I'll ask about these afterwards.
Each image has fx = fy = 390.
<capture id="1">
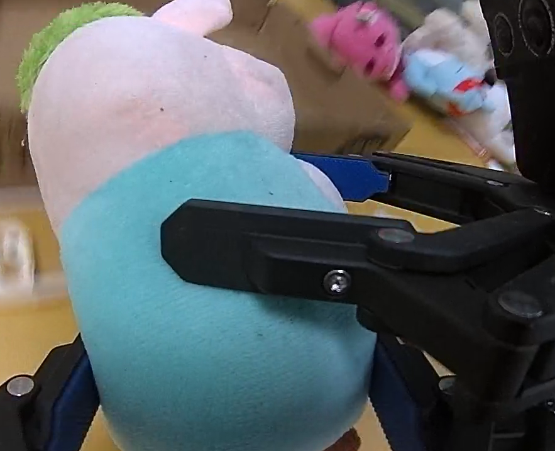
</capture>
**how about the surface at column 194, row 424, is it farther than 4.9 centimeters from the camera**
yes

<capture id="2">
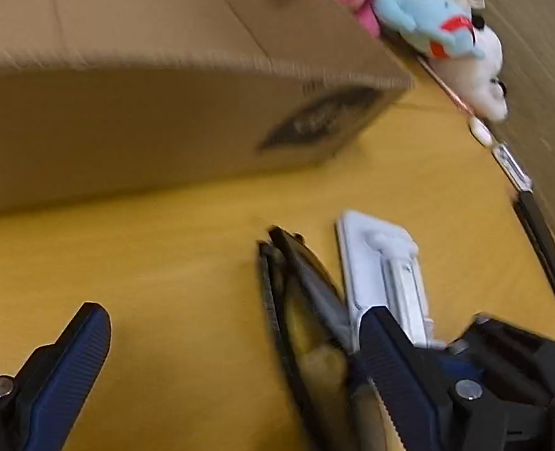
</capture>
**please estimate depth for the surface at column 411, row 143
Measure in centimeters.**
38.5 centimeters

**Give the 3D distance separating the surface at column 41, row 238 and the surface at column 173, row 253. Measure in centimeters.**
6.1 centimeters

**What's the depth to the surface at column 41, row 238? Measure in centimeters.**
14.2 centimeters

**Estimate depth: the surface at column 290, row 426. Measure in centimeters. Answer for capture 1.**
8.3 centimeters

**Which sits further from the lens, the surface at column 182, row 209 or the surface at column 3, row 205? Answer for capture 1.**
the surface at column 3, row 205

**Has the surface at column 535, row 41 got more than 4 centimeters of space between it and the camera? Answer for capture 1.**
yes

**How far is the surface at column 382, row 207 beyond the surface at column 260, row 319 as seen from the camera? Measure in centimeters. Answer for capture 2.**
10.5 centimeters

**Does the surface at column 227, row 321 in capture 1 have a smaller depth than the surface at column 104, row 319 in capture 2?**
yes

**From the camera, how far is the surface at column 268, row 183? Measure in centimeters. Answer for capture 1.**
9.1 centimeters

